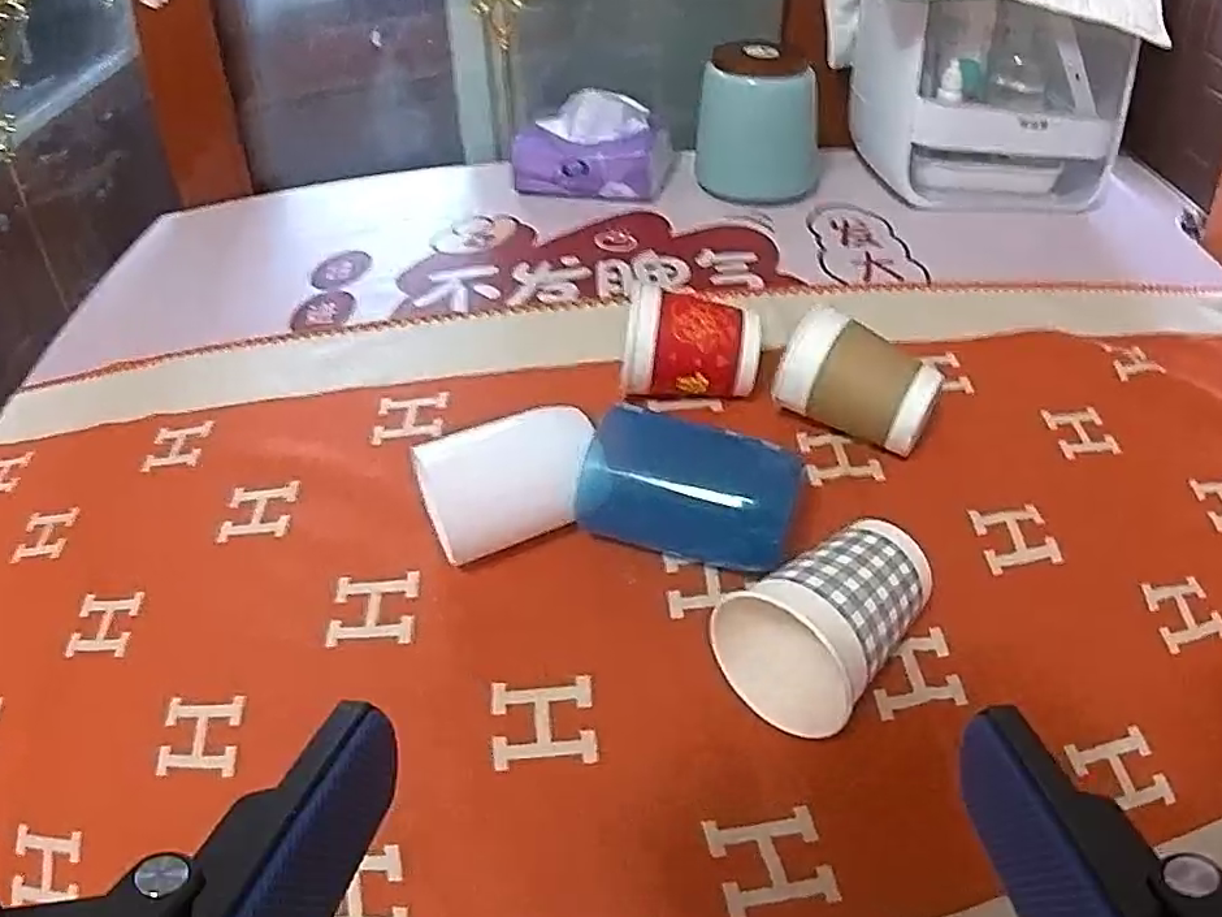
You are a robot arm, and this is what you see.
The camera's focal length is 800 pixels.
**Question:** If you index the photo as a matrix with rows counted from the top, does the blue cup located at [662, 484] sit in an earlier row than the grey checked paper cup located at [806, 637]?
**Answer:** Yes

**Question:** Looking from the bottom of the picture upward, is the blue cup located at [662, 484] seen earlier than the grey checked paper cup located at [806, 637]?
**Answer:** No

**Question:** If one arm comes in from the left edge of the photo and another from the right, which arm is nearer to the grey checked paper cup located at [806, 637], right or left?
**Answer:** Right

**Question:** Would nudging the camera leftward bring the grey checked paper cup located at [806, 637] closer to the middle of the view?
**Answer:** No

